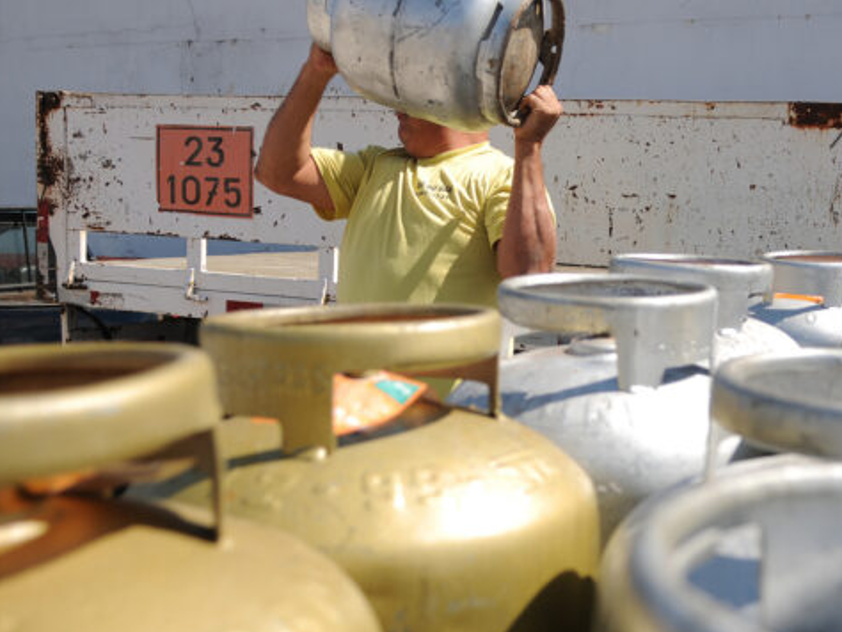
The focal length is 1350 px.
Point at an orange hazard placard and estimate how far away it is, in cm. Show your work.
Position in the image: (205, 171)
Endpoints: (158, 151), (251, 189)
Size in pixels = √((251 − 158)² + (189 − 151)²) = 100 px
Physical size ≈ 32.3 cm
Distance = focal length × physical size ÷ size in pixels = 1350 × 32.3 ÷ 100 = 436.0 cm
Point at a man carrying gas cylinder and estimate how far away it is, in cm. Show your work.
Position in the image: (418, 197)
Endpoints: (262, 151), (553, 240)
Size in pixels = √((553 − 262)² + (240 − 151)²) = 304 px
Physical size ≈ 54.3 cm
Distance = focal length × physical size ÷ size in pixels = 1350 × 54.3 ÷ 304 = 241.1 cm
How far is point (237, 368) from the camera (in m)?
1.415
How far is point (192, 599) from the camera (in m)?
1.151
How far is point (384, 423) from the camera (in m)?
1.497
